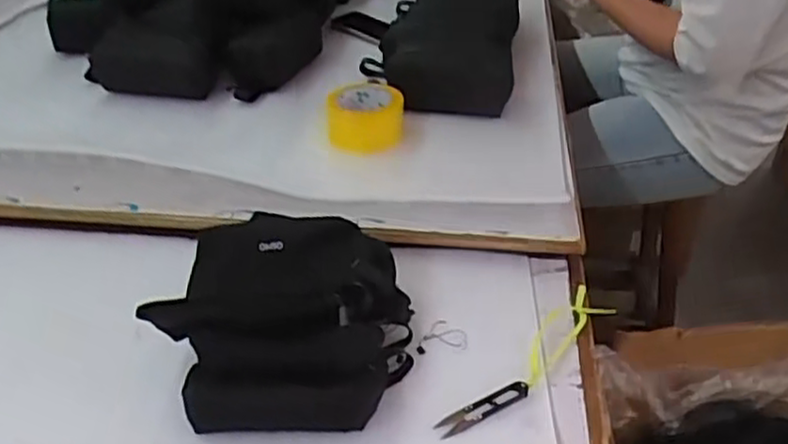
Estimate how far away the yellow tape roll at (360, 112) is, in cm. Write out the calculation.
Opposite edges: (326, 117), (403, 117)
True span: about 11.3 cm
Span in pixels = 403 - 326 = 77 px
Focal length: about 730 px
Depth = focal length * true span / span in pixels = 730 * 11.3 / 77 = 107.1 cm
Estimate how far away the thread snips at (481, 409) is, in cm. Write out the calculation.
Opposite edges: (436, 428), (526, 382)
True span: about 9.9 cm
Span in pixels = sqrt((526 - 436)^2 + (428 - 382)^2) = 101 px
Depth = focal length * true span / span in pixels = 730 * 9.9 / 101 = 71.6 cm
